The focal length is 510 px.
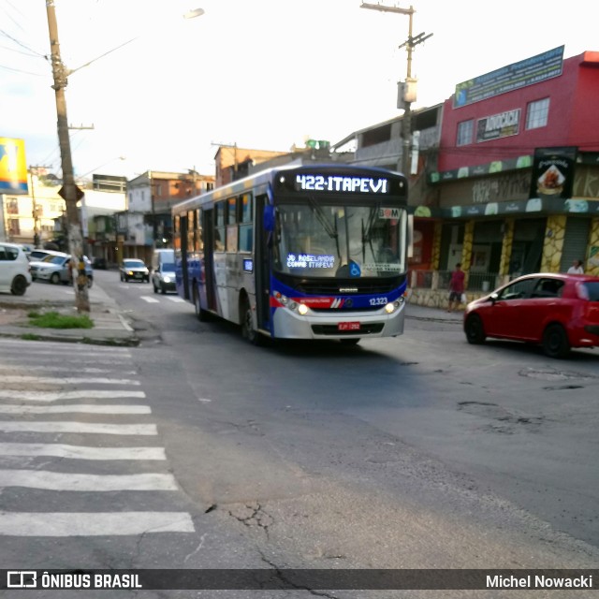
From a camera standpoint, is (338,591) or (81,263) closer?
(338,591)

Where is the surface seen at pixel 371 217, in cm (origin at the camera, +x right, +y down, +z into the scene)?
(136, -156, 973)

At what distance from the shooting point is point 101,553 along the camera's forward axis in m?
3.13

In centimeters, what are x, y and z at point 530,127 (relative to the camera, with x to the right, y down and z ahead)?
(942, -701, 2092)

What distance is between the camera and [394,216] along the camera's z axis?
32.4 feet

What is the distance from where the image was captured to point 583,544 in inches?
133

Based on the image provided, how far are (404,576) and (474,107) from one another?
24507 millimetres

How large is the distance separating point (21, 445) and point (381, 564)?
3.61 metres

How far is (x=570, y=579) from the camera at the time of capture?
299 cm

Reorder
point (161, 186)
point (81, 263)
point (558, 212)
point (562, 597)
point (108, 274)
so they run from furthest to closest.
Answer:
1. point (161, 186)
2. point (108, 274)
3. point (558, 212)
4. point (81, 263)
5. point (562, 597)

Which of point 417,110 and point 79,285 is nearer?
point 79,285

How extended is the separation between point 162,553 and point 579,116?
69.1 ft

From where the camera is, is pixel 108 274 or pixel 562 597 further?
pixel 108 274

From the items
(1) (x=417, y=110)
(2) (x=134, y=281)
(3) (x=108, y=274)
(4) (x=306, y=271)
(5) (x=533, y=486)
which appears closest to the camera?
(5) (x=533, y=486)

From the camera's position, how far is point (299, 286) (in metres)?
9.35

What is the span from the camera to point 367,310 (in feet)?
32.1

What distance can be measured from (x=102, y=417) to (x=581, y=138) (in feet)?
64.7

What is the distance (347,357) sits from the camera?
33.9 ft

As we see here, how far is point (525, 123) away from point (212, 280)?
50.1ft

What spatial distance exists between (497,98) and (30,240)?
72.5 m

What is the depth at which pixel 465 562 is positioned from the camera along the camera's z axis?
3.15 metres

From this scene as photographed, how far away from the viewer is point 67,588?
2.81m

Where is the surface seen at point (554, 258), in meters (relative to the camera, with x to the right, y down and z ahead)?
(9.90, -1.58, 19.91)
